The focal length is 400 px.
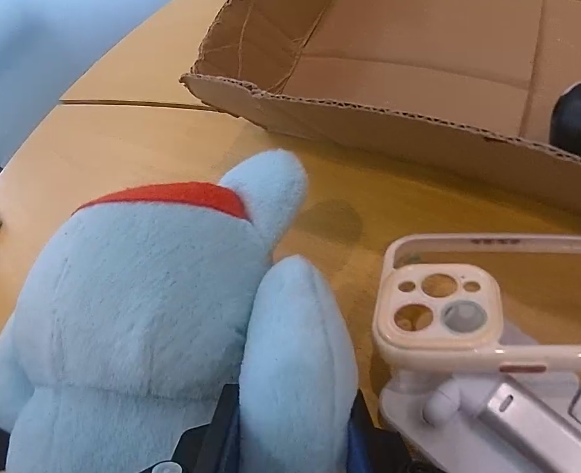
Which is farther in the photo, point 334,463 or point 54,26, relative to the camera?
point 54,26

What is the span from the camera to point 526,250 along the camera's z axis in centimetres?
15.3

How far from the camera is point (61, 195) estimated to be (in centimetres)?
31.8

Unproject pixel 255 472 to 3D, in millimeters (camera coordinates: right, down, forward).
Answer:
(-9, 59, 87)

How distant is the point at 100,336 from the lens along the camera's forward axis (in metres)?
0.101

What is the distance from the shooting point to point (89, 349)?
0.330ft

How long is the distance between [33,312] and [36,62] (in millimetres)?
1345

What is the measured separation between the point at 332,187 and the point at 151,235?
122mm

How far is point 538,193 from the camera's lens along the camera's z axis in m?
0.157

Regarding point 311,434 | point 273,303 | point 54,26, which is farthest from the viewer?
point 54,26

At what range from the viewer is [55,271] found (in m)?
0.107

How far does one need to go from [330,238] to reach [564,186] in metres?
0.114

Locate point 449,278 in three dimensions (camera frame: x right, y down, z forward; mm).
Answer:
(59, 14, 139)

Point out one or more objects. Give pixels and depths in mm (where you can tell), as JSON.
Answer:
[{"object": "plush toy", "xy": [141, 312], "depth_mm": 104}, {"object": "clear phone case", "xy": [539, 299]}, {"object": "open cardboard box", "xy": [488, 23]}]

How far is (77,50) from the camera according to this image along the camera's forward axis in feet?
3.693

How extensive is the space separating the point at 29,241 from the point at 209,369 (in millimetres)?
290

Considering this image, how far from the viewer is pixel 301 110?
0.604ft

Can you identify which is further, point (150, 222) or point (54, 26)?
point (54, 26)
